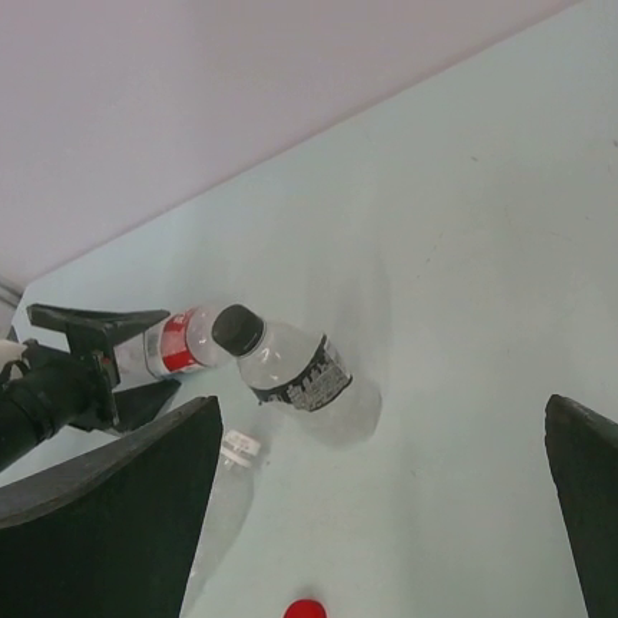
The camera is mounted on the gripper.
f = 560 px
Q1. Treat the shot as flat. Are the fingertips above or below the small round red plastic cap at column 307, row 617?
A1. above

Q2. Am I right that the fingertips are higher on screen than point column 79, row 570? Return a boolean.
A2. true

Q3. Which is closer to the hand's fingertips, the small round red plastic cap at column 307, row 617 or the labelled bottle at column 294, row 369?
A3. labelled bottle

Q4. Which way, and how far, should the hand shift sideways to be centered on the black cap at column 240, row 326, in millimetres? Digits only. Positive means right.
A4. -89

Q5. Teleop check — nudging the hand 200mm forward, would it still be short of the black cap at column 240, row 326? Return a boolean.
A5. false

